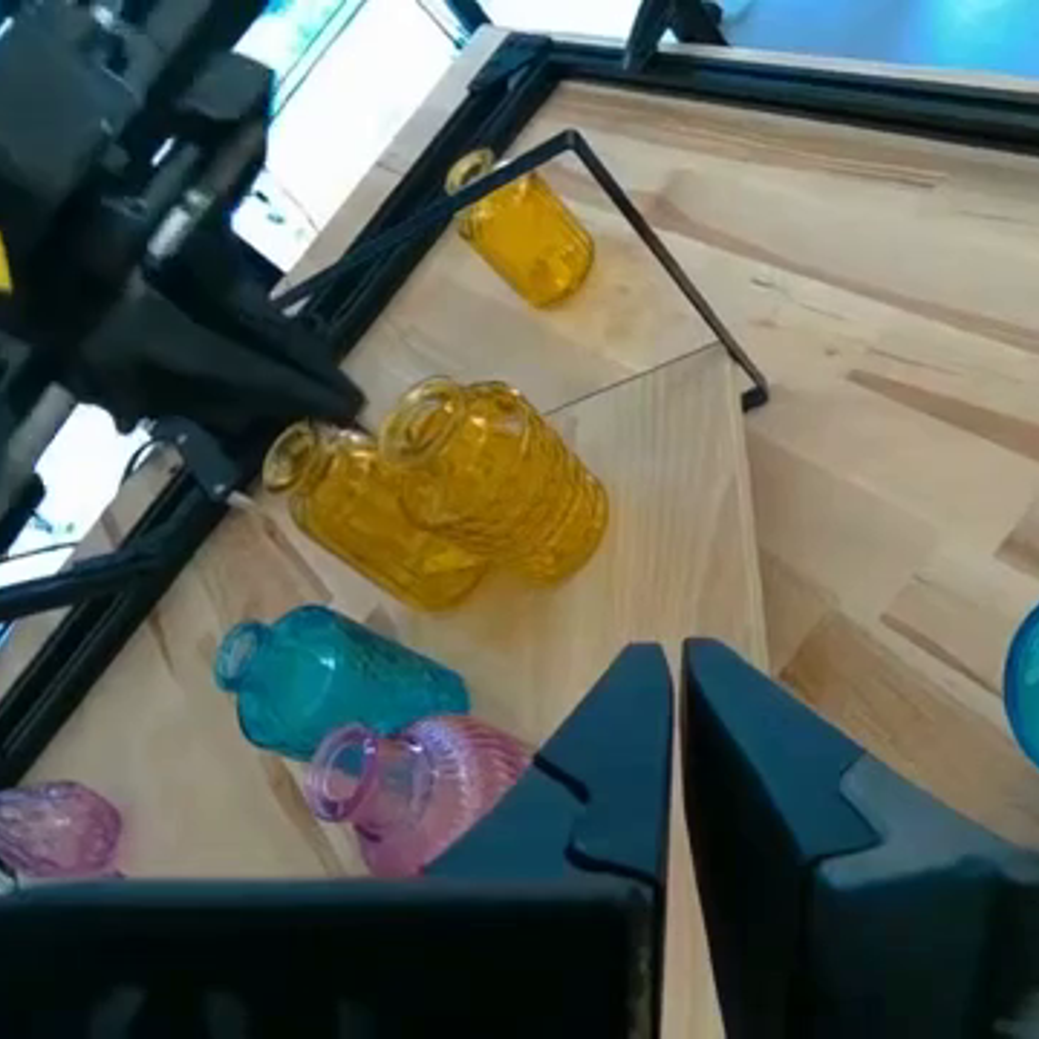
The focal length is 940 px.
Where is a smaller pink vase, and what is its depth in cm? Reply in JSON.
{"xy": [411, 783], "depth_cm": 29.7}
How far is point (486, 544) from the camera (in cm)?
40.6
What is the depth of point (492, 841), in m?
0.061
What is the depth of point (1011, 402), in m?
0.401
